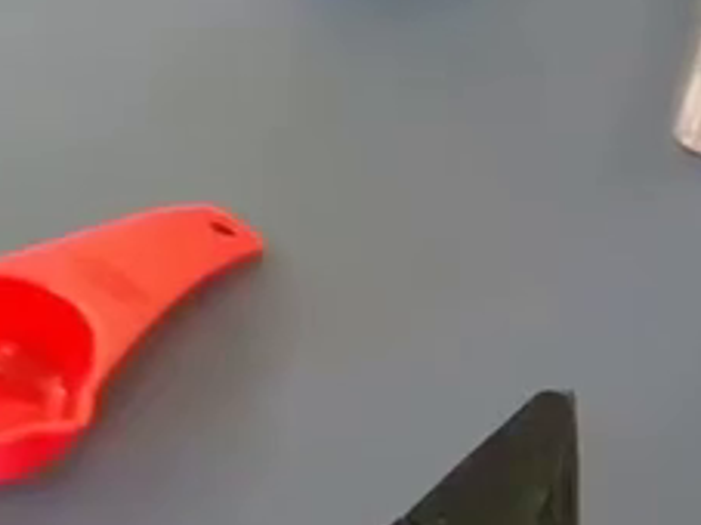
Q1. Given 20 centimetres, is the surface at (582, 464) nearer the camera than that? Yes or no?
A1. No.

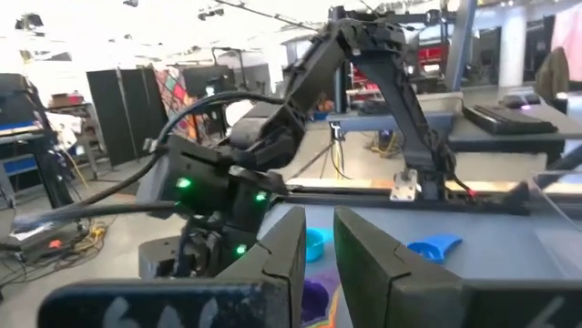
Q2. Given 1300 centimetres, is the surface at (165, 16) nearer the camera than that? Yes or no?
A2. Yes.

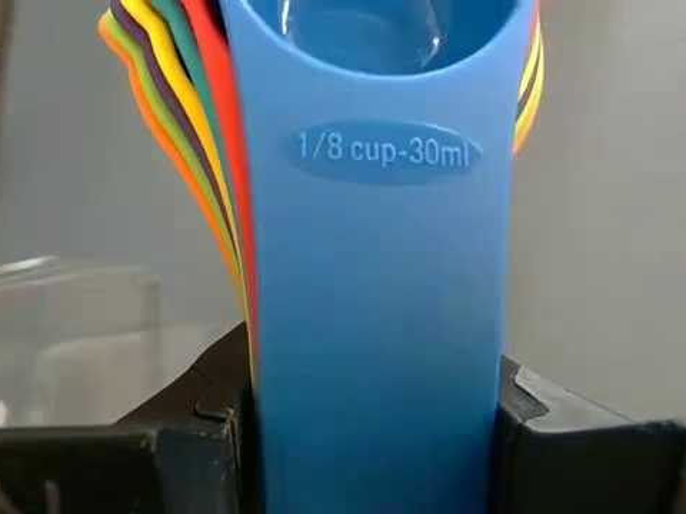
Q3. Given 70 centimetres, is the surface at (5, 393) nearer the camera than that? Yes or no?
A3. Yes.

